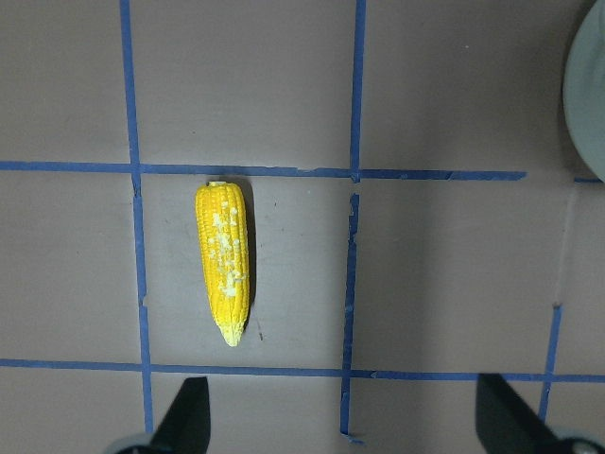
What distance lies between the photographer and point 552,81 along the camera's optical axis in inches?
17.72

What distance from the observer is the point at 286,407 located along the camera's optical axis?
0.532 metres

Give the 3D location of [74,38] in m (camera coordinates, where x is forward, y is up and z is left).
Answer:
(0.448, 0.195, 0.236)

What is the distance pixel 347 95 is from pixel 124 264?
310mm

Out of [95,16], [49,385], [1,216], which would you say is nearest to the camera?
[95,16]

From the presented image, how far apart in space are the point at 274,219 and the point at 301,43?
186 millimetres

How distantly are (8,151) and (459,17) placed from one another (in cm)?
49.4

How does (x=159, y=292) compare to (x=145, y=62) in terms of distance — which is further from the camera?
(x=159, y=292)

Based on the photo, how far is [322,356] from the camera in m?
0.518

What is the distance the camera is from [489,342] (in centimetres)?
51.1

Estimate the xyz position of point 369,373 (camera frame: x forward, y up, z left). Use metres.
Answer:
(0.522, -0.172, -0.076)

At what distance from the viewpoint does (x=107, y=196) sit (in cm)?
48.2

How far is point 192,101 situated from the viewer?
46.0 centimetres

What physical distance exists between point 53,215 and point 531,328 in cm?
55.8

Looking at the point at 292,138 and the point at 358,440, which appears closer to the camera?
the point at 292,138

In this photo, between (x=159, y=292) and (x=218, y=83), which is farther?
(x=159, y=292)

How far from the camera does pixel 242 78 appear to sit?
1.489 feet

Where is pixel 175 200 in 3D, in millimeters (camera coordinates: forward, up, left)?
(482, 32, 142)

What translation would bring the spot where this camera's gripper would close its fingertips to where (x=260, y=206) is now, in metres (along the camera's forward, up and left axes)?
(0.322, 0.082, 0.061)

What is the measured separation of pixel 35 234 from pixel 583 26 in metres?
0.612

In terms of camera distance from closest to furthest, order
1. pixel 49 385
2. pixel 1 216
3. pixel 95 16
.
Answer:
pixel 95 16 < pixel 1 216 < pixel 49 385

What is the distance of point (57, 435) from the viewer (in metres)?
0.545

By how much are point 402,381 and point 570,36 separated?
16.33 inches

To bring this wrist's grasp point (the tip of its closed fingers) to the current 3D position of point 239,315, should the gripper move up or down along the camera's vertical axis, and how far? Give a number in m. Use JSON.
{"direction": "down", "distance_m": 0.035}

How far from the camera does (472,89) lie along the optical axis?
453 millimetres

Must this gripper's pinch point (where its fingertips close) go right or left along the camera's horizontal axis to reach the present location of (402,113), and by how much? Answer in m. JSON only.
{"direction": "right", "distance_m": 0.089}

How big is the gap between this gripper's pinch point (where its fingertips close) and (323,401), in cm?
40.0
